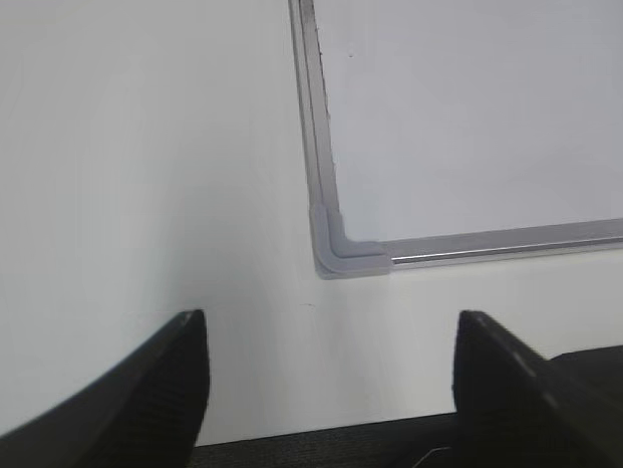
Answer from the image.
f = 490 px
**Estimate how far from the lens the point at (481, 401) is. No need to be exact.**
11 cm.

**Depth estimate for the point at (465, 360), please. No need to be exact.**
11 cm.

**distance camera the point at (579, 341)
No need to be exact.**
31 cm.

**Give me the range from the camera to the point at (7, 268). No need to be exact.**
33 cm.

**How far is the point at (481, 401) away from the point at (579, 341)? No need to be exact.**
25 cm.

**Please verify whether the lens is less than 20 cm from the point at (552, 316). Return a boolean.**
False

